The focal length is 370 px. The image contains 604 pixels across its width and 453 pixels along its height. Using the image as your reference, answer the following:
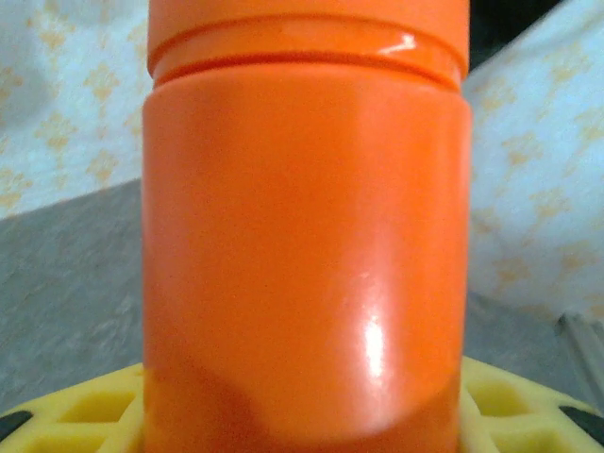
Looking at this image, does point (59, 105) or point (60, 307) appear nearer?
point (60, 307)

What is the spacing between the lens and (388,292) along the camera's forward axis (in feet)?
0.169

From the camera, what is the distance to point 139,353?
0.330 m

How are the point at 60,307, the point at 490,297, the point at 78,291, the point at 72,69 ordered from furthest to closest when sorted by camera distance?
1. the point at 490,297
2. the point at 72,69
3. the point at 78,291
4. the point at 60,307

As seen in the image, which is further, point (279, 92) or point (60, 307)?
point (60, 307)

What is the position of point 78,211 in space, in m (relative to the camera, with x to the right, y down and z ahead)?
(-0.302, -0.021, 0.508)

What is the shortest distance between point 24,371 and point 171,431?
31.5 centimetres

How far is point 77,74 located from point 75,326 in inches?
13.09

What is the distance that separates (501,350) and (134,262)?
469mm

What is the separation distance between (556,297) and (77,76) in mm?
787

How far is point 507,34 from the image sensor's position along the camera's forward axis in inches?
5.35

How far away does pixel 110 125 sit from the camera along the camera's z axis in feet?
1.828

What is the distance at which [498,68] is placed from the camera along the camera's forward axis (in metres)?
0.529

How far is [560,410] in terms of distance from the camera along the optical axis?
6.1 centimetres

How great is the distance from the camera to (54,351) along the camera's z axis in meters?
0.309

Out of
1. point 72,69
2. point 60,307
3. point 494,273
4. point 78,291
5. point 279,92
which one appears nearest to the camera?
point 279,92

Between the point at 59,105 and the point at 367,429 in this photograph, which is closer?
the point at 367,429

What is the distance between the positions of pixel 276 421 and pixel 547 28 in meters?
0.634

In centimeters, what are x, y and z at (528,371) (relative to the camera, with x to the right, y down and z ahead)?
(28.0, 17.4, 44.5)

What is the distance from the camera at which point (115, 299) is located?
0.380m

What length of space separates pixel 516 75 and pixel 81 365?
633 millimetres

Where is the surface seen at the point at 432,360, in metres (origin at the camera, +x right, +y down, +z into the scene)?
(0.020, 0.020, 0.056)

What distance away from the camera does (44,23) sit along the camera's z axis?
419mm
